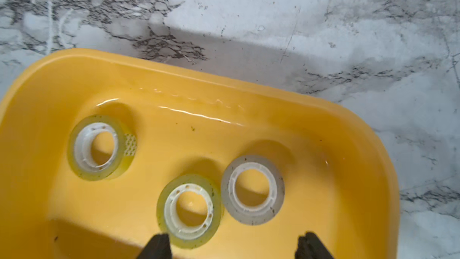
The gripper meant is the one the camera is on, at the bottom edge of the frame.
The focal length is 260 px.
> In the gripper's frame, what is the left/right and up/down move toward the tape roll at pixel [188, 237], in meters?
Aligning the claw with the tape roll at pixel [188, 237] in the gripper's frame takes 0.035 m left and 0.071 m down.
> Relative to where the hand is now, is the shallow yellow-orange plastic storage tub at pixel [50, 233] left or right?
For the shallow yellow-orange plastic storage tub at pixel [50, 233], it's left.
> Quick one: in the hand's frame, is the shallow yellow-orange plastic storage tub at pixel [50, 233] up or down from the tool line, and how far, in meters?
The up/down move of the end effector in its own frame that lines it up with the shallow yellow-orange plastic storage tub at pixel [50, 233] is 0.085 m down.
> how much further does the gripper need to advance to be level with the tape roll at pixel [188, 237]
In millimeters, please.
63 mm from the fingertips.
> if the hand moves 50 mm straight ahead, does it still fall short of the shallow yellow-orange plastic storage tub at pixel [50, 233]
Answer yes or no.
yes
